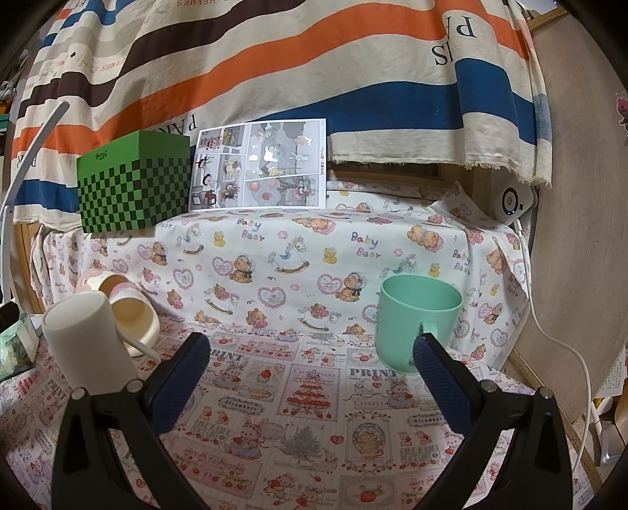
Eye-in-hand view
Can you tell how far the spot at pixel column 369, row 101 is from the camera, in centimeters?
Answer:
Its depth is about 25.5 centimeters.
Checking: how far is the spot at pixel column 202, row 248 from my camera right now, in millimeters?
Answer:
The camera is 273 millimeters from the spot at pixel column 202, row 248.
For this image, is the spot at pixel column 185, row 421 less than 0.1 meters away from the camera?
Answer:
no
